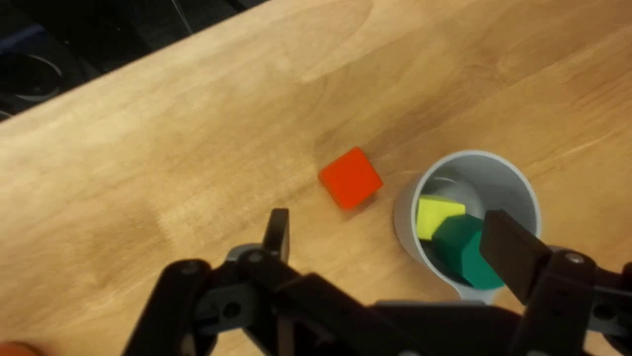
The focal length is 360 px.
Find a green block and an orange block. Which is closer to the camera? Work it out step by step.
Green block: pixel (457, 234), depth ≈ 22.4 cm
Orange block: pixel (349, 178), depth ≈ 25.1 cm
Compare the depths: 22.4 < 25.1
Closer: green block
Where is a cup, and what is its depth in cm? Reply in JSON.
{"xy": [472, 177], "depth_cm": 26.9}
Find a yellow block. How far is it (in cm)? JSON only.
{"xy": [437, 208], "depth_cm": 25.1}
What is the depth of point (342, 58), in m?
0.288
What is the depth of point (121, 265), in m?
0.259
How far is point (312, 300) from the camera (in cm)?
8.8
